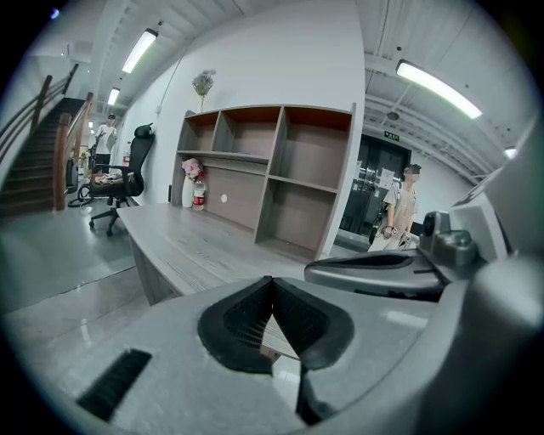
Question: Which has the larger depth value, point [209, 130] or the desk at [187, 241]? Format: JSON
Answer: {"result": "point [209, 130]"}

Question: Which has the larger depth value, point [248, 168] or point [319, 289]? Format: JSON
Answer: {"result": "point [248, 168]"}

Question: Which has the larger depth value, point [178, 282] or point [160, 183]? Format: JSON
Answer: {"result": "point [160, 183]"}

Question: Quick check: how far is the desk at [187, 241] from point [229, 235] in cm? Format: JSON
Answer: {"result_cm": 17.4}

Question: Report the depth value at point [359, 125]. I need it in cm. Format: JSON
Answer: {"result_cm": 41.9}

